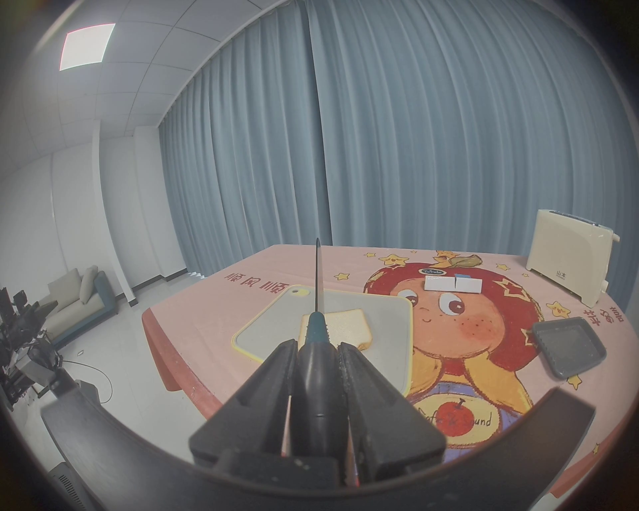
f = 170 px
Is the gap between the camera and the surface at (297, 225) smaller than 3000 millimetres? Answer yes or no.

Yes.

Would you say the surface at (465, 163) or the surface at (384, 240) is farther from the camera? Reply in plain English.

Farther: the surface at (384, 240)

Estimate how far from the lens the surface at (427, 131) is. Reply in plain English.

I'd estimate 690 millimetres.

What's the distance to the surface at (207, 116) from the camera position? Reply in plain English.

Maybe 1327 millimetres.

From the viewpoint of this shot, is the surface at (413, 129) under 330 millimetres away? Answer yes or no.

No.

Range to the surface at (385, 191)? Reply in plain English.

About 946 millimetres.

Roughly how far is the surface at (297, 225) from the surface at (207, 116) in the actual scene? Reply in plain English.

I'd say 1636 millimetres.

